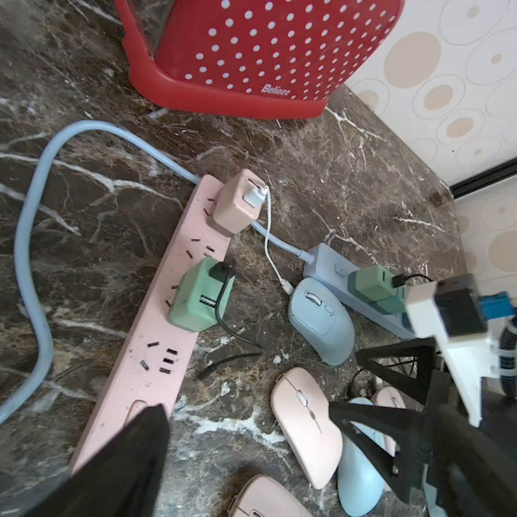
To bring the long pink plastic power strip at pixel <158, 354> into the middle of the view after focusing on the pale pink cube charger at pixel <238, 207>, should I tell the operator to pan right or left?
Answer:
left
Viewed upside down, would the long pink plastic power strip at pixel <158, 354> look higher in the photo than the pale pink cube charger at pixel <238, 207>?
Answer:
yes
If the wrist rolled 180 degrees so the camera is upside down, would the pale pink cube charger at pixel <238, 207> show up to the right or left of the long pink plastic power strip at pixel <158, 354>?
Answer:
left
